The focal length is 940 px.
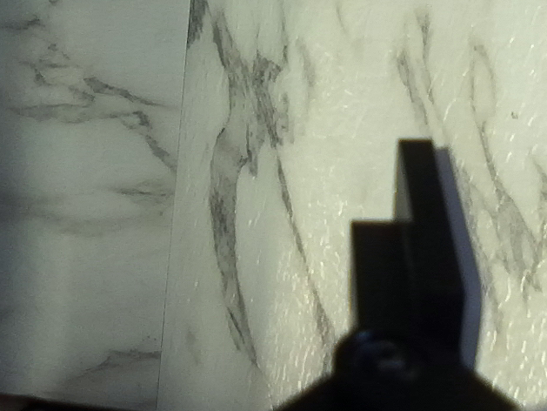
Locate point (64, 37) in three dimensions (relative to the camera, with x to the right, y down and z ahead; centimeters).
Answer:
(-12.6, -10.2, 57.6)

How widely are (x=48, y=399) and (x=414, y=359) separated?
54.3cm

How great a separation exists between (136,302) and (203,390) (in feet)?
0.227

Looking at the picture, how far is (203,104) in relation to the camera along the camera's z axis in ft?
1.869

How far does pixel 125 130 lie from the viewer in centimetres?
57.9

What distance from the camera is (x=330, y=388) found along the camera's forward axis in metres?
0.102

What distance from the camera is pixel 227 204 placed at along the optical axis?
0.576 metres

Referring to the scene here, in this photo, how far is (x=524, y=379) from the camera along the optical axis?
565 millimetres

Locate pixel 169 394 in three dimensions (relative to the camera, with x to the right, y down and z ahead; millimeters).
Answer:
(-65, 118, 598)

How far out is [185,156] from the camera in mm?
576

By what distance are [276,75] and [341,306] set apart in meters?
0.146

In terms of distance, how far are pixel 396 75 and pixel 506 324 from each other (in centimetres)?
16.3

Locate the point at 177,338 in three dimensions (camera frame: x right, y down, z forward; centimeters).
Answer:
(-5.9, 8.3, 59.2)

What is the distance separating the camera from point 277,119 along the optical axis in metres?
0.565

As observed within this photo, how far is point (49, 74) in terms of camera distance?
0.580m

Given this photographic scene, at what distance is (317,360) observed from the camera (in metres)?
0.582

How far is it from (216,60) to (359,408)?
18.98 inches

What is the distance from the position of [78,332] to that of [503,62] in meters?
0.309
